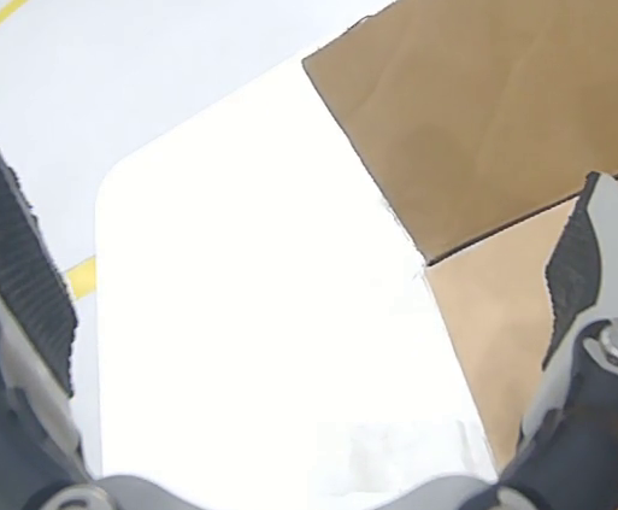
- measured depth of the point at 612,117 (millimetres): 248
- camera distance difference the point at 30,136 vs the point at 151,103 (millimetres): 260
- the point at 500,85 or the point at 307,185 farther away: point at 307,185
- direct distance the point at 151,103–the point at 30,136 (millimetres): 552
- the point at 15,151 observed depth (millimetres): 1909
- distance the point at 612,117 to the point at 500,85 (millimetres): 51
- the point at 210,258 depth (from camera) (millimetres): 585
- Euclidean distance the point at 307,185 to the point at 210,258 (millimetres): 126
